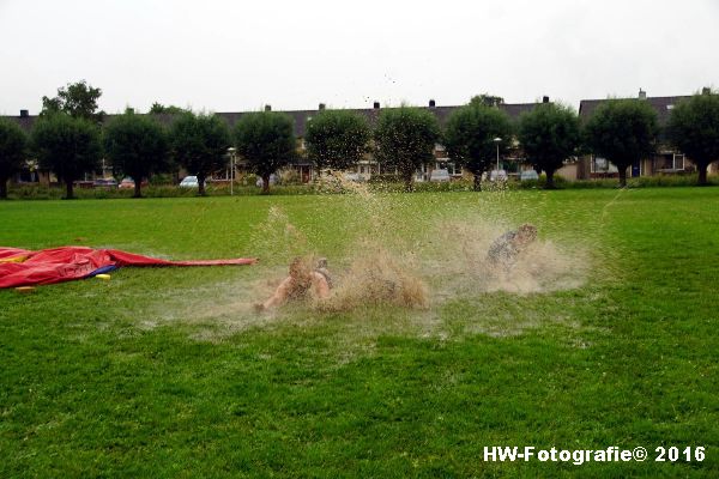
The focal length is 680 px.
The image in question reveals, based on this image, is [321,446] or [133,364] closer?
[321,446]

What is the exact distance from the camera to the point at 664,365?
7.30 m

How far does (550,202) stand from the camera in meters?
37.2

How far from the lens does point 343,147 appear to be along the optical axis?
67.1 meters

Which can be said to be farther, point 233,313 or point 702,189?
point 702,189

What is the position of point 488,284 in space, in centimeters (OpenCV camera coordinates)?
(235, 82, 1239)

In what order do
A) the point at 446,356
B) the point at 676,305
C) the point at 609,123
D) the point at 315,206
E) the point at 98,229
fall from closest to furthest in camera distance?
1. the point at 446,356
2. the point at 676,305
3. the point at 98,229
4. the point at 315,206
5. the point at 609,123

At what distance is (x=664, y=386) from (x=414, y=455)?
2.89 meters

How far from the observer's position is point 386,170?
66.4 m

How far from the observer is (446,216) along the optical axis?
77.3 feet

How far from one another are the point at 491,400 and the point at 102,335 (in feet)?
18.2

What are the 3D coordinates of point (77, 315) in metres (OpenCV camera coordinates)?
(-4.39, 1.18, 10.55)

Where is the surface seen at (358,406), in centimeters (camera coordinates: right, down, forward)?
(-1, 157, 635)

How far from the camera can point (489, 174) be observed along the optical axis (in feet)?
222

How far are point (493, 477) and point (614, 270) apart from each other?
9.70 meters

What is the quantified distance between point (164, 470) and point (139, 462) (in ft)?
0.88

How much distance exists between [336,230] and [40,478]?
720 inches

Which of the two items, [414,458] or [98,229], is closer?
[414,458]

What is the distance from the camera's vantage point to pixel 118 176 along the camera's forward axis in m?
72.1

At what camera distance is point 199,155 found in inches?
2611

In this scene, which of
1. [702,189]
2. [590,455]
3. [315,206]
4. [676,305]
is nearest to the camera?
[590,455]

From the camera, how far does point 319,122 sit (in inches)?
2635

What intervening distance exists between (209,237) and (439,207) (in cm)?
1126
